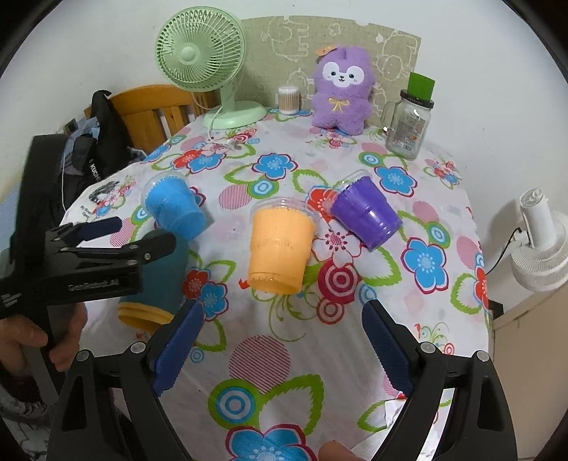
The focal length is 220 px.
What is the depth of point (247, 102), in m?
0.524
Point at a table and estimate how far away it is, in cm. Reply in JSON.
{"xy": [284, 354], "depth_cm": 19.3}
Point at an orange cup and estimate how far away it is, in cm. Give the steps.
Pixel: (279, 244)
Endpoints: (250, 244), (311, 248)
Size in the image = √((311 - 250)² + (248 - 244)²) = 61 px
True size ≈ 6.0 cm
Depth = focal length · true size / size in the image = 220 · 6.0 / 61 = 21.6 cm
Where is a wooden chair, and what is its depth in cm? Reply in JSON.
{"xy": [149, 106], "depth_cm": 60.9}
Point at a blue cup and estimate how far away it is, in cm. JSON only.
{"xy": [176, 209], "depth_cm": 23.7}
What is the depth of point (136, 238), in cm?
28.0
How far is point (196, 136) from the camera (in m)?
0.457
